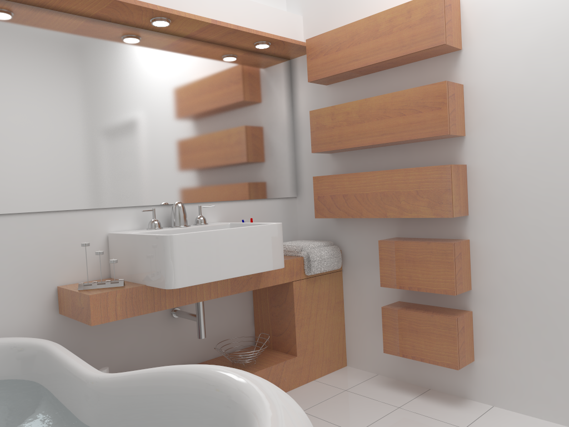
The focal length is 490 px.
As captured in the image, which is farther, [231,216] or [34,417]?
[231,216]

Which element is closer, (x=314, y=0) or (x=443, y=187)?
(x=443, y=187)

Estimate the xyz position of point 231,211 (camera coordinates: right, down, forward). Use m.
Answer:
(-0.30, -0.01, 2.85)

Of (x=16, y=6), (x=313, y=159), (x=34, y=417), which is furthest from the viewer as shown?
(x=313, y=159)

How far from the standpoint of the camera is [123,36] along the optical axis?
2402mm

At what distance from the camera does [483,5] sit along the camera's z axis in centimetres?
226

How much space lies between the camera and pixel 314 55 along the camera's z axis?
2.81 m

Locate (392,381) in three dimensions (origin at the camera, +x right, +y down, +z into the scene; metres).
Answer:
(0.60, 0.93, 2.72)

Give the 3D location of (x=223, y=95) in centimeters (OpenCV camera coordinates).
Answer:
(-35, -67, 281)

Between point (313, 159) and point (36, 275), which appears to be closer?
point (36, 275)

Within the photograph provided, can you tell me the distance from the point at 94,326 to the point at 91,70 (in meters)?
1.19

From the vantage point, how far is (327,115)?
9.09ft

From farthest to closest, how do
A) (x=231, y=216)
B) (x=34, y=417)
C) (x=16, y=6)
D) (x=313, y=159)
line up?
1. (x=313, y=159)
2. (x=231, y=216)
3. (x=16, y=6)
4. (x=34, y=417)

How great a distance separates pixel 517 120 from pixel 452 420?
4.51 ft

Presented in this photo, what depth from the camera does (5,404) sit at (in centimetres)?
158

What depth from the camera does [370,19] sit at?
252cm

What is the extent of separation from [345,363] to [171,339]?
1.07m

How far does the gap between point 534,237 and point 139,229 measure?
184cm

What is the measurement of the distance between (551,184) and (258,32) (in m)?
1.63

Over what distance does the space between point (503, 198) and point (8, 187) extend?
216cm

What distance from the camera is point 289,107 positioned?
3.17 m

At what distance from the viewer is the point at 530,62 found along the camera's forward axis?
2.13 meters

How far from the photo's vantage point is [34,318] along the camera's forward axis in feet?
6.95
